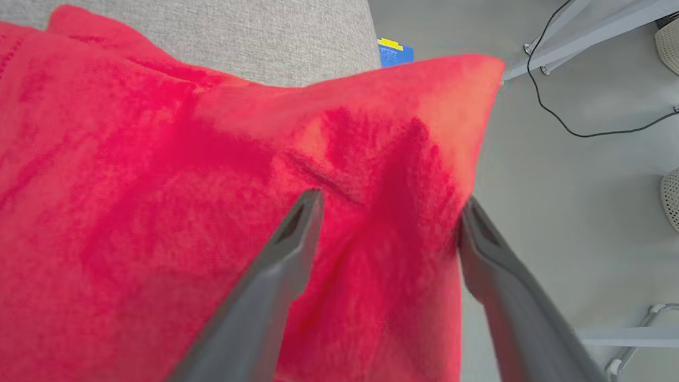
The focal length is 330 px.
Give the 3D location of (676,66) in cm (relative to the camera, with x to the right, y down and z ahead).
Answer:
(140.9, -51.6, 116.8)

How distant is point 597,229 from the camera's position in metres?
0.884

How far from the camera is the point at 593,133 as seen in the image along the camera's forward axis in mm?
954

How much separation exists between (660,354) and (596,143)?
625 mm

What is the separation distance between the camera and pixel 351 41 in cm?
25.9

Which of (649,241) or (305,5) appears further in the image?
(649,241)

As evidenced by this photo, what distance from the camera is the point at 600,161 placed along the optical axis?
0.941 m

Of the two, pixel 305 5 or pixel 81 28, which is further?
pixel 305 5

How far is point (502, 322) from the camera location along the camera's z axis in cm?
6.8

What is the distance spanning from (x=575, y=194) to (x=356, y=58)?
917 mm

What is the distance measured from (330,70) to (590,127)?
1085 mm

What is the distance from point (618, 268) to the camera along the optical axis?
0.884m

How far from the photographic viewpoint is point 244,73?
0.205m

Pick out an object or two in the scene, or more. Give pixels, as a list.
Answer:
- loose black cord [586, 136]

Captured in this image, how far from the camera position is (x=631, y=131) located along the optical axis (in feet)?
3.332

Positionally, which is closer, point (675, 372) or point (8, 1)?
point (8, 1)

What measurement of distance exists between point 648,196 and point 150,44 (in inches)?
55.55

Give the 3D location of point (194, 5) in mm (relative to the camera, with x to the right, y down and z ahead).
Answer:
(-88, -112, 200)
